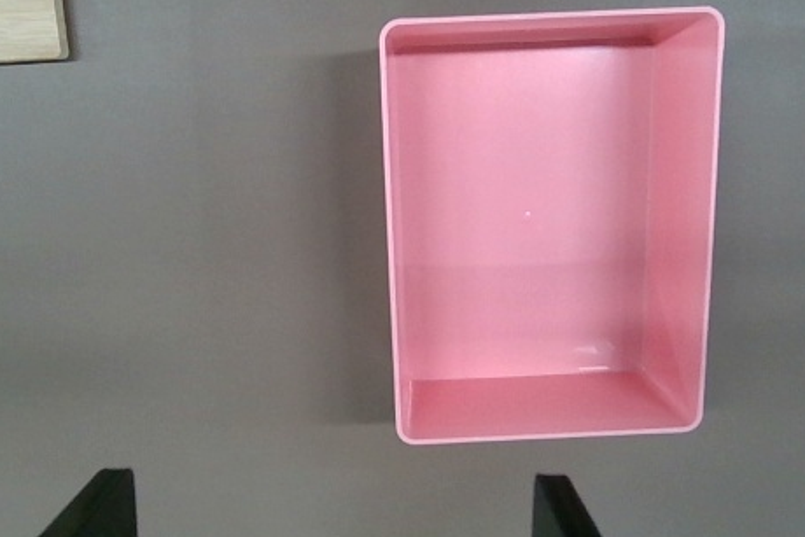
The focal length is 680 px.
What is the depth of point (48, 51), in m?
0.560
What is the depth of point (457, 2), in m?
0.559
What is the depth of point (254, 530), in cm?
65.9
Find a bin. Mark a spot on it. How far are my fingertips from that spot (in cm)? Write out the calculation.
Where the fingertips would meet: pixel (341, 487), depth: about 16.4 cm
Bin: pixel (552, 226), depth: about 59.6 cm
Forward = object depth - fingertip depth = 59.6 - 16.4 = 43.2 cm
Right of the fingertips: about 15.7 cm
Down from the fingertips: about -7.2 cm
Total distance = sqrt(forward^2 + right^2 + down^2) = sqrt(43.2^2 + 15.7^2 + (-7.2)^2) = 46.5 cm
